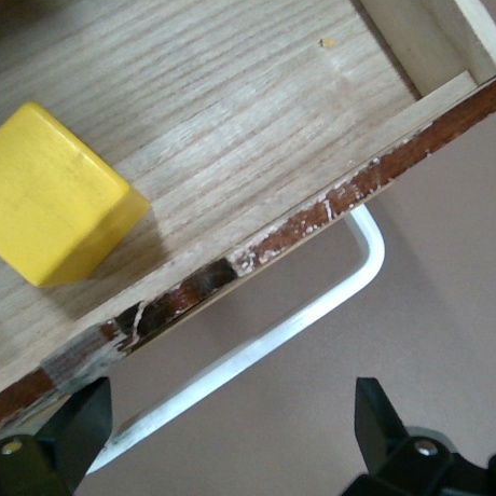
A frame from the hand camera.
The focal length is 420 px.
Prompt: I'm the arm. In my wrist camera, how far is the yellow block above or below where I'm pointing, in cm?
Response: 8.0 cm up

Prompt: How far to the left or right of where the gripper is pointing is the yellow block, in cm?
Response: 6.8 cm left

